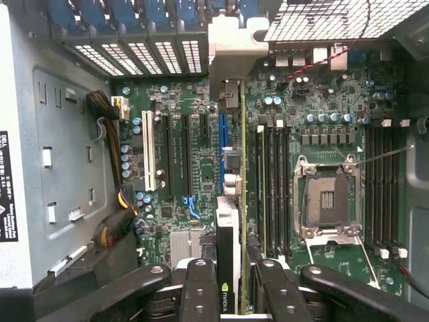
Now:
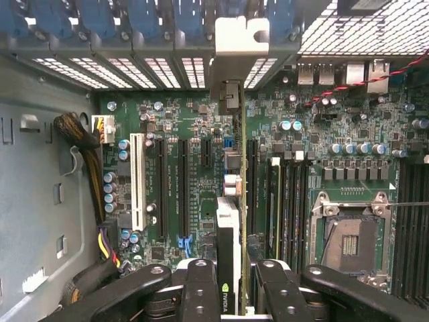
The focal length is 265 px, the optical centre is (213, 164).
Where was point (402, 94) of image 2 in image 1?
[363, 72]
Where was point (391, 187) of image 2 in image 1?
[358, 150]
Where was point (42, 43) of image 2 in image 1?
[84, 33]
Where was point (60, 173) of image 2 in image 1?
[90, 139]
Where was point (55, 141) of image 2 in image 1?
[86, 113]
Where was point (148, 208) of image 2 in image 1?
[158, 173]
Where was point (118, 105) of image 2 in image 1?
[131, 90]
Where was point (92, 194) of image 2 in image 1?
[111, 162]
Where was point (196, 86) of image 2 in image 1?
[194, 70]
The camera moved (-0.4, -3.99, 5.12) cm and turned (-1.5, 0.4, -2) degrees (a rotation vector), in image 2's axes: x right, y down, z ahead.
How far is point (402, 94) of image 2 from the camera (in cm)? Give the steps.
Match in image 1: (363, 72)
Lens distortion: small
Corrected for the turn = (363, 72) rotated by (1.5, -0.4, 2) degrees = (365, 70)
Disparity in x = 365 - 402 = -37 px
Pixels from centre = 365 - 213 = 152 px
Depth = (focal length × move right - pixels from centre × move ahead) / disparity = (265 × (-0.4) - 152 × 5.12) / (-37) = (-106 - 778.24) / (-37) = -884.24 / (-37) = 23.9 cm
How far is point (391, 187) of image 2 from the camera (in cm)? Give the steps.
Match in image 1: (358, 150)
Lens distortion: small
Corrected for the turn = (358, 150) rotated by (1.5, -0.4, 2) degrees = (356, 148)
Disparity in y = 148 - 187 = -39 px
Pixels from centre = 148 - 164 = -16 px
Depth = (focal length × move down - pixels from centre × move ahead) / disparity = (265 × (-3.99) - (-16) × 5.12) / (-39) = (-1057.35 - (-81.92)) / (-39) = -975.43 / (-39) = 25.0 cm
